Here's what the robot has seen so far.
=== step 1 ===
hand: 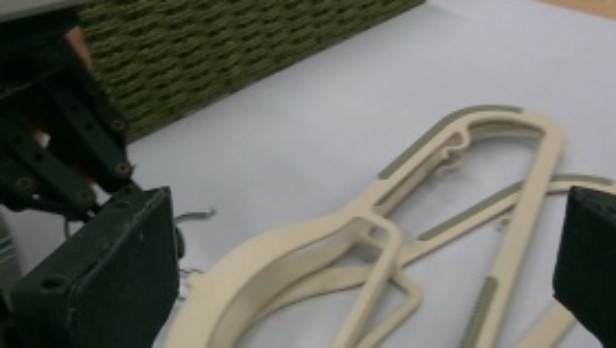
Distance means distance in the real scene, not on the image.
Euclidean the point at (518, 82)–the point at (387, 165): 5.4 inches
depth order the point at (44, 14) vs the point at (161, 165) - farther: the point at (161, 165)
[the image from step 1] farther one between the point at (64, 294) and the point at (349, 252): the point at (349, 252)
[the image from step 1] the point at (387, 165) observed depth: 12.5 inches
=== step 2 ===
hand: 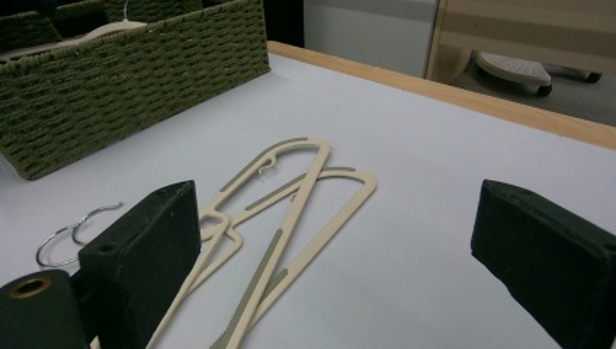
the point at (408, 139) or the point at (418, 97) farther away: the point at (418, 97)
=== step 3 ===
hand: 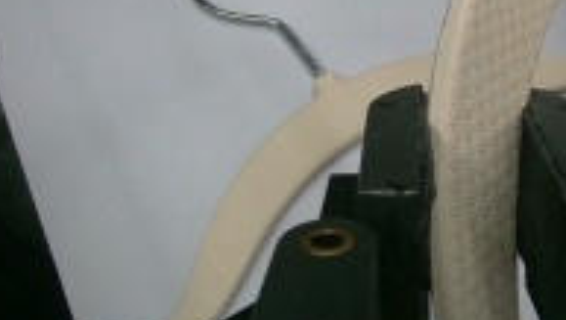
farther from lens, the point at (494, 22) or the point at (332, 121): the point at (332, 121)
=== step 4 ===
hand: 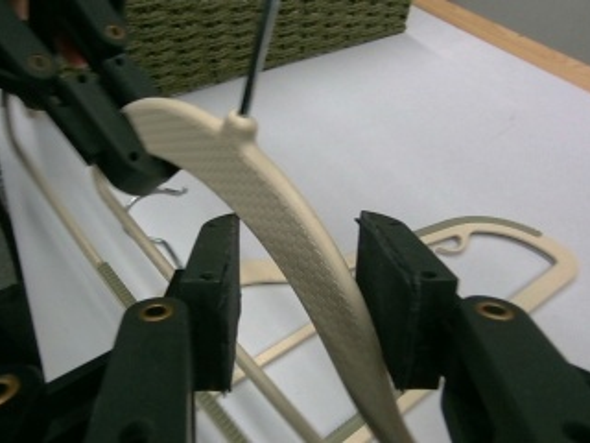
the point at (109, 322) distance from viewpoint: 8.6 inches
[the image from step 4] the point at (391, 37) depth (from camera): 18.1 inches
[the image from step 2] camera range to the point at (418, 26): 53.6 inches
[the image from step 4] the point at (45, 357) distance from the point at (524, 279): 11.0 inches
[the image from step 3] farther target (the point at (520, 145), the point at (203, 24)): the point at (203, 24)
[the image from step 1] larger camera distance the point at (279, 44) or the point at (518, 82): the point at (279, 44)
